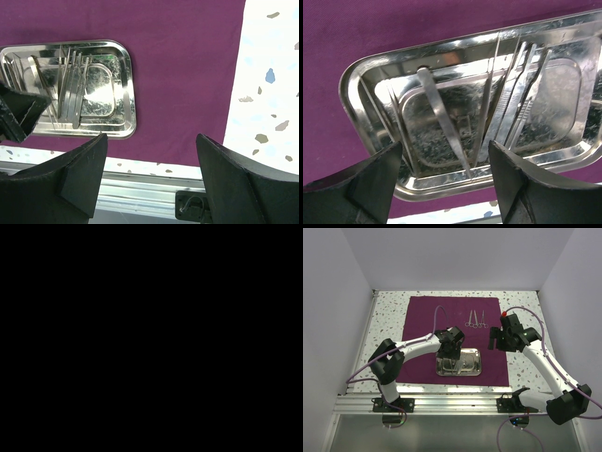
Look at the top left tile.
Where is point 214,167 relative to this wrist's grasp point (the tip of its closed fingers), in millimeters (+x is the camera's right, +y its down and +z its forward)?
(36, 12, -45)

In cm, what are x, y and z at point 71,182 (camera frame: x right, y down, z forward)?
(-3.7, 3.1, 8.3)

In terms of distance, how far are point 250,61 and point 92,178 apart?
0.792 ft

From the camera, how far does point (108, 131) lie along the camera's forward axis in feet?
1.075

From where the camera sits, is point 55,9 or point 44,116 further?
point 44,116

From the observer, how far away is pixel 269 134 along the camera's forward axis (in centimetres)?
27.8

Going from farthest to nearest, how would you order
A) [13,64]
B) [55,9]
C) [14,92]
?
[13,64] > [55,9] > [14,92]

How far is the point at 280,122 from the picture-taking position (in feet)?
0.877

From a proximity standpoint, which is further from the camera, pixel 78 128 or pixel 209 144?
pixel 78 128

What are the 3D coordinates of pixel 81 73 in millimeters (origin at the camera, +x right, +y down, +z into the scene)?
(-117, -68, 299)

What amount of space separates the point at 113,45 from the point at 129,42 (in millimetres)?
24

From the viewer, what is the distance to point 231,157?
91 millimetres

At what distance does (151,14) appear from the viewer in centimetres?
24.7

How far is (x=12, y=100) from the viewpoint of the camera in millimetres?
220

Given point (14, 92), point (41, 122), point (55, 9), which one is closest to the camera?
point (14, 92)

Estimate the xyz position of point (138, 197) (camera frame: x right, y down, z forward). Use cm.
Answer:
(-3.2, 17.3, 38.2)

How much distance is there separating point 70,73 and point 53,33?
6.5 cm

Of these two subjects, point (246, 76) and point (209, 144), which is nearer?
point (209, 144)

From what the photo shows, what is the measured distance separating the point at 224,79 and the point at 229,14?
0.083 metres

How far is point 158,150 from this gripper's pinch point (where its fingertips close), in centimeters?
18.4

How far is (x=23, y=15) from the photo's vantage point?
280 mm

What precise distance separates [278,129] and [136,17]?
0.264 meters

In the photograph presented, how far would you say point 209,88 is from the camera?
0.270 m

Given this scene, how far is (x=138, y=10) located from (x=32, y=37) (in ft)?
0.589

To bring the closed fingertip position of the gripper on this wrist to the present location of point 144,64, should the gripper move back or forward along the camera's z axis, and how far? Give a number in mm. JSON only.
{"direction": "forward", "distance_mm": 125}

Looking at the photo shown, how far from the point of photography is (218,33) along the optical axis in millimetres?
240

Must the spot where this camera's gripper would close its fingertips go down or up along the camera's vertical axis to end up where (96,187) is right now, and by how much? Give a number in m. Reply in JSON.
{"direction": "down", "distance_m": 0.030}
